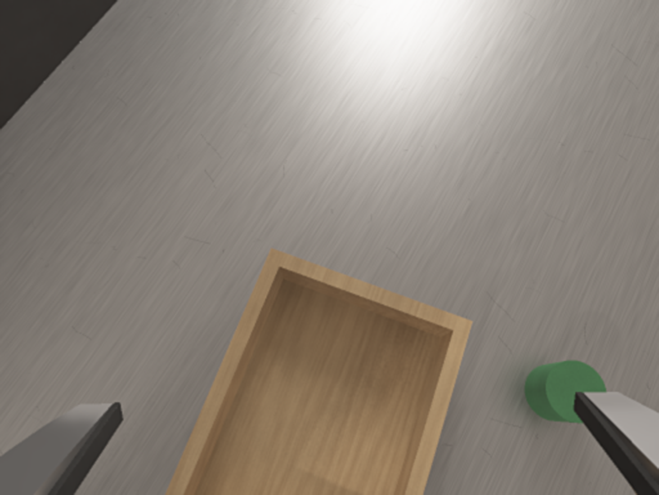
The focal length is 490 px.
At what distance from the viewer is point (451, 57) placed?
0.322m

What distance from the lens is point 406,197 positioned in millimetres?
292

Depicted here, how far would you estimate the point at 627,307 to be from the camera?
0.896 ft

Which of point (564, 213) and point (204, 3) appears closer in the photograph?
point (564, 213)

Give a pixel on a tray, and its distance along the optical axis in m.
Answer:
(324, 391), 0.256 m

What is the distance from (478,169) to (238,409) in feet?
0.636

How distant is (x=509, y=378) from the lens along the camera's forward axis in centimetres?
26.1

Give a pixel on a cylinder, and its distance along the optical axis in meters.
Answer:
(560, 388), 0.234 meters

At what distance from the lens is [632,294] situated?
27.5cm

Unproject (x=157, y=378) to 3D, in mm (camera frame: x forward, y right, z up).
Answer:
(260, -91, -69)

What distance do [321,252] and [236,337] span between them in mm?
72

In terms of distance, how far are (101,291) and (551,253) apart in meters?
0.255

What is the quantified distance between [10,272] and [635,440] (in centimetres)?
30.2

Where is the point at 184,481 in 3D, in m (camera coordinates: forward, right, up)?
(0.219, -0.064, -0.104)

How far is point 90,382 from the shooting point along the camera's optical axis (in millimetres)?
260

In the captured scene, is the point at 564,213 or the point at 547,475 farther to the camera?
the point at 564,213

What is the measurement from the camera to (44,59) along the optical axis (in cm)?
61.2

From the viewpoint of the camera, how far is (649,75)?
1.047 feet

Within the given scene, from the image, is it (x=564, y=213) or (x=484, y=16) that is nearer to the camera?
(x=564, y=213)
